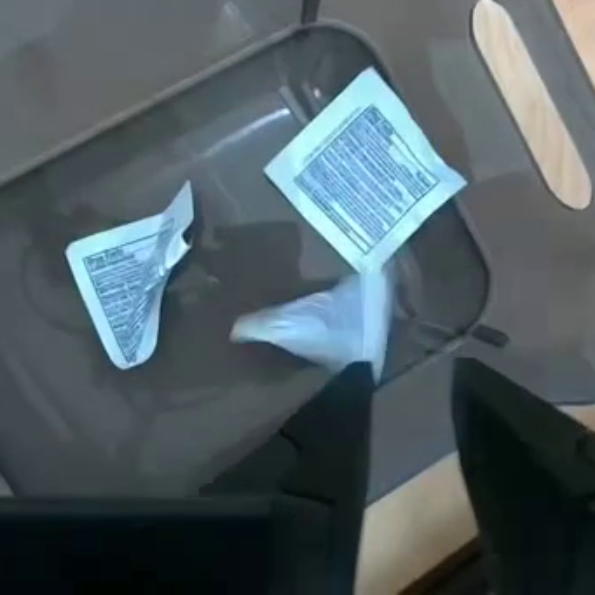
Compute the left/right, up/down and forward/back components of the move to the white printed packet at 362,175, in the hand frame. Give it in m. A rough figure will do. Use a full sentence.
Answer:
I can touch the white printed packet at 362,175 with my fingertips by moving 0.01 m left, 0.02 m up and 0.10 m forward.
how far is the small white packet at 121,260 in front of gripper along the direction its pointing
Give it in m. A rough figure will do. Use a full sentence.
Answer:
The fingertips would come level with the small white packet at 121,260 after a forward move of 0.07 m.
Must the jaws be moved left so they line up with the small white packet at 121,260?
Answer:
yes
